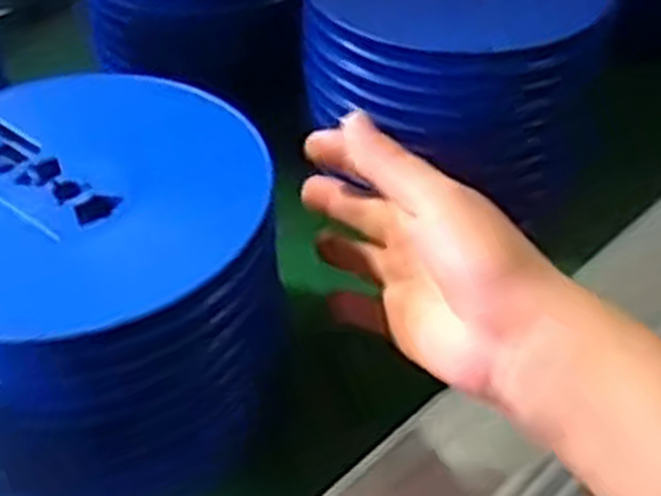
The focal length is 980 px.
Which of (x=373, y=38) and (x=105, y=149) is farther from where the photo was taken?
(x=373, y=38)

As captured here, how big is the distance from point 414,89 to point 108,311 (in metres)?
0.21

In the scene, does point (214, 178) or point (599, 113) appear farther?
point (599, 113)

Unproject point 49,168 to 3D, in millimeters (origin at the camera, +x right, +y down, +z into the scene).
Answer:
(-125, -35, 440)

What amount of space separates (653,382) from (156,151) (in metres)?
0.23

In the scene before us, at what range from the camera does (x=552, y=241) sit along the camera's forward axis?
0.64m

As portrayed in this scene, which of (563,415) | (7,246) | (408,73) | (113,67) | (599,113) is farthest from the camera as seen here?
(113,67)

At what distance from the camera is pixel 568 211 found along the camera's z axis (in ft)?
2.06

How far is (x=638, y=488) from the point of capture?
1.187 feet

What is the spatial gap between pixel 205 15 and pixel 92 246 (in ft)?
0.94

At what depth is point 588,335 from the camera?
1.198 feet

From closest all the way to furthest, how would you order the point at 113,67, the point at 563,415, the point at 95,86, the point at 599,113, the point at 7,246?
1. the point at 563,415
2. the point at 7,246
3. the point at 95,86
4. the point at 599,113
5. the point at 113,67

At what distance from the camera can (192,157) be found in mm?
442

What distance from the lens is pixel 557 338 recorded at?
0.37 meters

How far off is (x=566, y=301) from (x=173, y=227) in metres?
0.17

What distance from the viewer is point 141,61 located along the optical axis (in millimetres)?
665

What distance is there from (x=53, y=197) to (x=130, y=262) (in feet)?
0.15

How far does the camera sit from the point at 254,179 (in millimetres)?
428

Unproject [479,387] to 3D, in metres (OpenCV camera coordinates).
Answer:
(0.059, 0.055, 0.386)

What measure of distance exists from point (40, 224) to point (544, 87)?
32.6 centimetres

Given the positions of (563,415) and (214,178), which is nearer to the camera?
(563,415)

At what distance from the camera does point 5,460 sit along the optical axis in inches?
16.63

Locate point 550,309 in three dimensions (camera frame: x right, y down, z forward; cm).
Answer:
(8.3, 2.3, 37.0)
